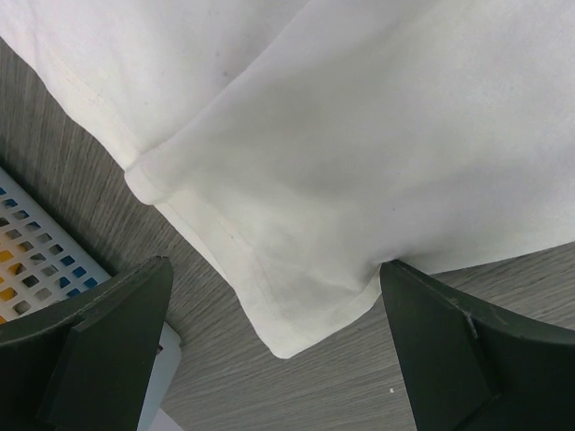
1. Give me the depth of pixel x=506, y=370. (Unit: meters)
0.068
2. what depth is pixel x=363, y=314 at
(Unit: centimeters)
16.4
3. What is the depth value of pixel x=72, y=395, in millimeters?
78
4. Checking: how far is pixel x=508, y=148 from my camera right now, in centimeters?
10.8
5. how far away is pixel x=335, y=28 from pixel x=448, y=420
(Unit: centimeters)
11.2
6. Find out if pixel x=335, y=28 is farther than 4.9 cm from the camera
Yes.
